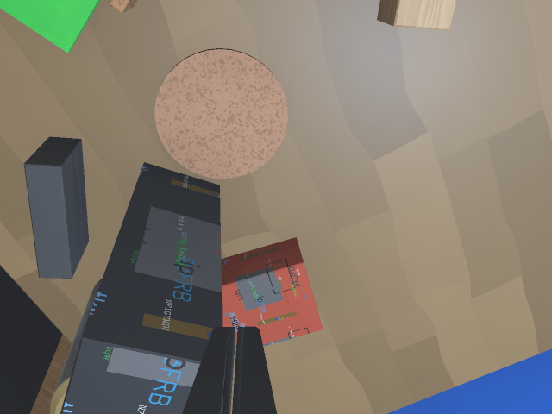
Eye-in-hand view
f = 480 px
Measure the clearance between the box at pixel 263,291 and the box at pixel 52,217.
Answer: About 7.7 centimeters
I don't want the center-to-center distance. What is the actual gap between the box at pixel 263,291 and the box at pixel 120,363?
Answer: About 1.9 centimeters
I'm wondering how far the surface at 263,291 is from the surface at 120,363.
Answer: About 17.2 centimeters
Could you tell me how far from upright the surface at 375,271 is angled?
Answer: About 90°
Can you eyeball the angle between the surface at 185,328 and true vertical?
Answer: About 0°
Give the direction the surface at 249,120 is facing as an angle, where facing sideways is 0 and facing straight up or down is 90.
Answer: About 90°
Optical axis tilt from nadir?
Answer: About 28°
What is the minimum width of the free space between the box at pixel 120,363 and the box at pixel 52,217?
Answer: About 2.7 centimeters
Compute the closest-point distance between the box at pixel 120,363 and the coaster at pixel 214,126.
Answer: About 0.4 centimeters
